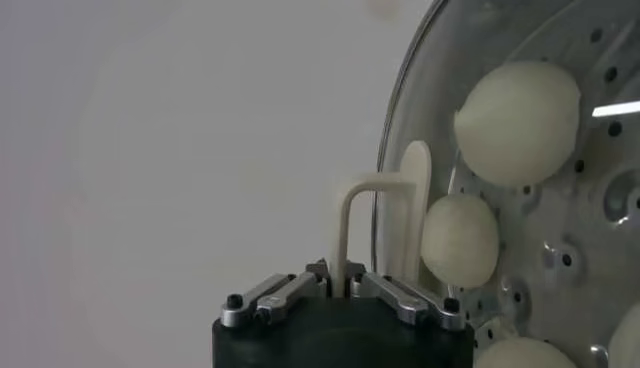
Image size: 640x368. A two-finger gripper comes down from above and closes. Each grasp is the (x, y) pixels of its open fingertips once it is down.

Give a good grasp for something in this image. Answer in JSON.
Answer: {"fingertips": [[506, 197], [530, 51]]}

